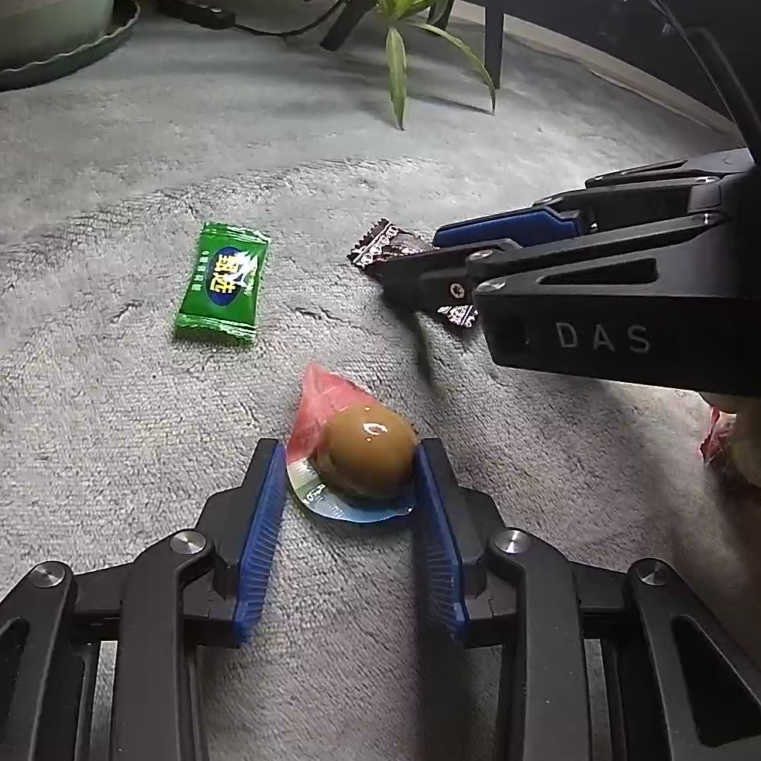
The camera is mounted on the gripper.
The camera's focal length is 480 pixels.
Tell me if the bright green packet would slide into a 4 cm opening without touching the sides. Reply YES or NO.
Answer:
YES
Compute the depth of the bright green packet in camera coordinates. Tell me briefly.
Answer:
From the viewpoint of this photo, the bright green packet is 15.1 cm away.
